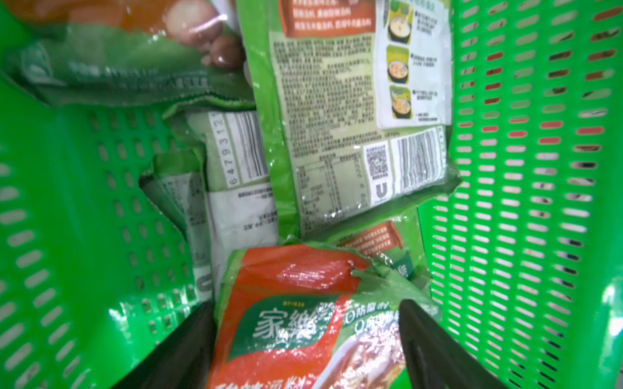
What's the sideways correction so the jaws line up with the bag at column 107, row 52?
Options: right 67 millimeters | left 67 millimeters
left 67 millimeters
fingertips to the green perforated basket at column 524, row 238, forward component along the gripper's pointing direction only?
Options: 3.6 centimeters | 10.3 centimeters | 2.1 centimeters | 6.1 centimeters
3.6 centimeters
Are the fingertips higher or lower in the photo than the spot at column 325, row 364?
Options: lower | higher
higher
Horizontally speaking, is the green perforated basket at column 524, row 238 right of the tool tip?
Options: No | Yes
Yes
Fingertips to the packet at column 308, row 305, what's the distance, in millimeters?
10 millimeters
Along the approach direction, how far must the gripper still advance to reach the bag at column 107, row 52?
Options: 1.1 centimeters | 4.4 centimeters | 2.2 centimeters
2.2 centimeters
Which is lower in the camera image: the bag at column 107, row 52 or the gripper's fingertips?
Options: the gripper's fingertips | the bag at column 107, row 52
the gripper's fingertips
